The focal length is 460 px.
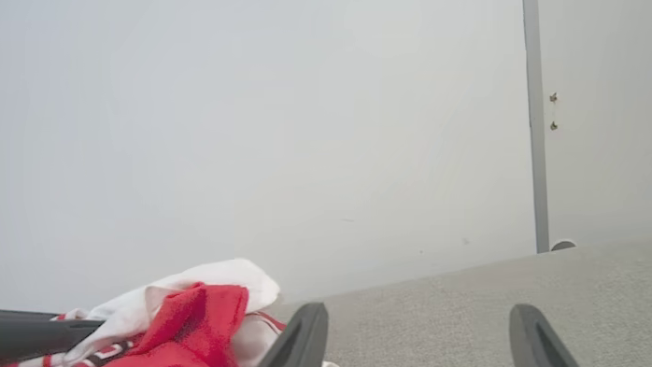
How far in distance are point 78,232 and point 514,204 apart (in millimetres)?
555

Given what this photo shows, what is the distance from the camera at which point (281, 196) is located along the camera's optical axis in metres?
0.605

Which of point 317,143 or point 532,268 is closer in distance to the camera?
point 532,268

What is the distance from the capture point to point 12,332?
0.841ft

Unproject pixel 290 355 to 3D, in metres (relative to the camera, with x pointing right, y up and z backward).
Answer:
(-0.007, -0.034, -0.091)

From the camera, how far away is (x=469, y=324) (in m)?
0.340

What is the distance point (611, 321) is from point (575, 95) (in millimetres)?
406

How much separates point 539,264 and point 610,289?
0.077m

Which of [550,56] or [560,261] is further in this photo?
[550,56]

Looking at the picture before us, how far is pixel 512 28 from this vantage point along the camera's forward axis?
20.89 inches

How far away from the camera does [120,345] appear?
0.260 metres

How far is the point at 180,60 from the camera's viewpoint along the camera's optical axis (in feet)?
1.870

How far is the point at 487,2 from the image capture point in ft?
1.727

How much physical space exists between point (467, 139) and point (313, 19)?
22.6 cm

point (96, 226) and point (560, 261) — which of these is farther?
point (96, 226)

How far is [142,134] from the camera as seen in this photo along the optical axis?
596 mm

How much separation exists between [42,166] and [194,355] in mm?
459

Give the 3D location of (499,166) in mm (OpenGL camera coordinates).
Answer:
(221, 22, -574)

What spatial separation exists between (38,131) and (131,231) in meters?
0.149

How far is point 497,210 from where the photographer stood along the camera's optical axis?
0.589m

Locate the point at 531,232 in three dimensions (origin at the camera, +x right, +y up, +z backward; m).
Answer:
(0.279, -0.067, -0.593)
